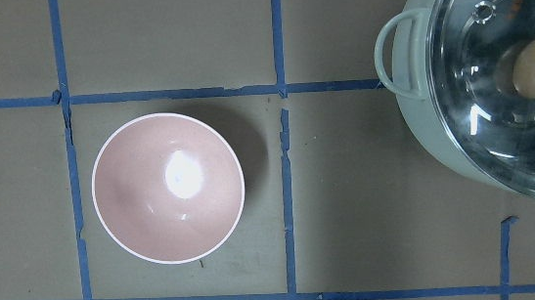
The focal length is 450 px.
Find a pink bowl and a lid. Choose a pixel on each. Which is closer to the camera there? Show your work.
Pink bowl: pixel (169, 179), depth ≈ 50.2 cm
Lid: pixel (508, 66), depth ≈ 43.0 cm
Depths: 43.0 < 50.2
Closer: lid
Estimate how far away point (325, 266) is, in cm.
51.7
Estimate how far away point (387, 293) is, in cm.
51.8
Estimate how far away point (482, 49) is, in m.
0.430
